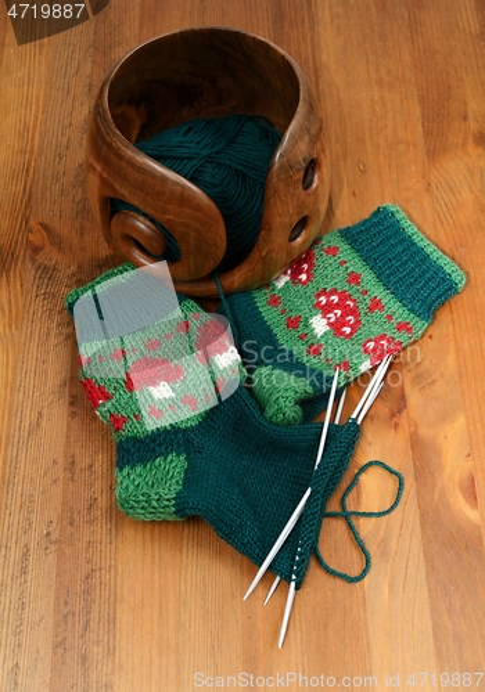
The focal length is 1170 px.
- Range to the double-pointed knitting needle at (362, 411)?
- 72.3 centimetres
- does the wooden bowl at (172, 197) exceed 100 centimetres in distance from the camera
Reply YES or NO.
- NO
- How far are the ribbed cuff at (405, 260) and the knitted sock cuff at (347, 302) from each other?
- 4.7 centimetres
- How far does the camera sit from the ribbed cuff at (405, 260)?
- 75.6 centimetres
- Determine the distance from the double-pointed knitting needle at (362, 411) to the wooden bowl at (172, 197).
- 17.6 centimetres
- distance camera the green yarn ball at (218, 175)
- 75.0 centimetres
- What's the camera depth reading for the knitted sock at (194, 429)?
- 72.5 centimetres
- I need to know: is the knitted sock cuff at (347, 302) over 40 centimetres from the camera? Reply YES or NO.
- YES
